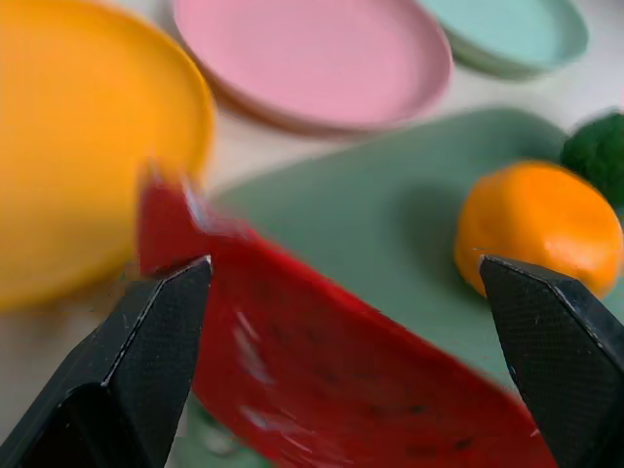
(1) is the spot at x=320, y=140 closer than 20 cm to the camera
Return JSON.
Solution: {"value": false}
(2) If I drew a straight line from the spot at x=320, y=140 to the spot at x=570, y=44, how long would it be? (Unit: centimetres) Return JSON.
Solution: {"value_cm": 30.4}
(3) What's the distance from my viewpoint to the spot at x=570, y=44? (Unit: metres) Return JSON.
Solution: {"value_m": 0.369}
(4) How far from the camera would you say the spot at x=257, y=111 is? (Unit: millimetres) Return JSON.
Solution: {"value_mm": 236}
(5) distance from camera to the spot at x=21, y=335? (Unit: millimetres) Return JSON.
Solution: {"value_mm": 153}
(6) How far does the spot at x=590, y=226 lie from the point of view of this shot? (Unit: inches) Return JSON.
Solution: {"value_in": 6.8}
